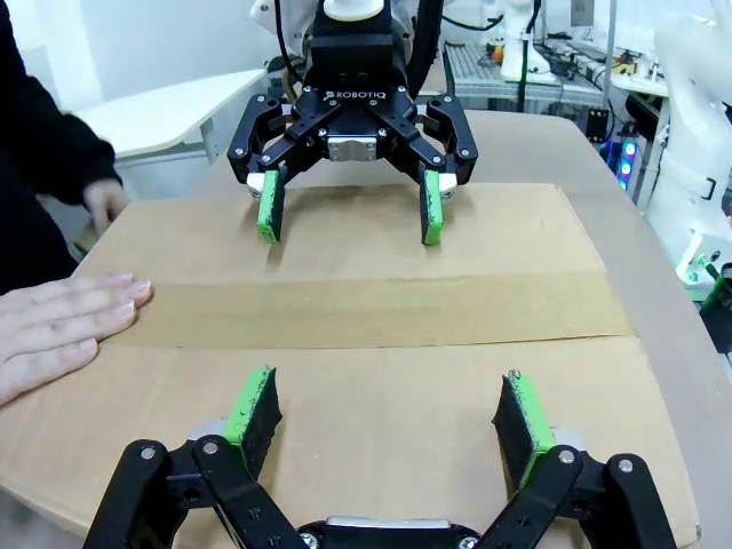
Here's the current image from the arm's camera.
what is distance of the cardboard located at [367, 367] to the camera
16.9 cm
Which has the larger depth value, point [606, 190] or the tape located at [378, 312]?
point [606, 190]
So which is further, point [181, 493] or point [485, 215]?
point [485, 215]
